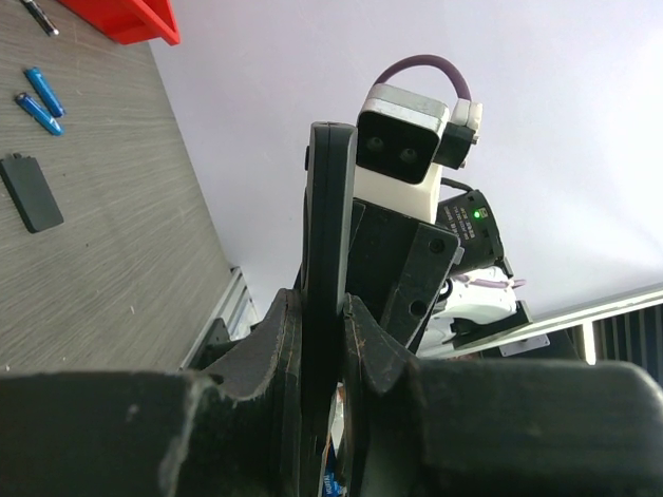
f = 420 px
Operator: Depth estimate for the spot at (381, 251), please. Answer in centimeters. Round it. Say it as you would aloud.
Robot: Twenty-two centimetres.
Operator: Camera-to-spot at (493, 121) range (centimeters)? Round it. Say it as you would aloud.
Robot: Seventy-seven centimetres.
Operator: Tell me which of the spot at (586, 127) and the spot at (415, 147) sits nearer to the lens.
Robot: The spot at (415, 147).
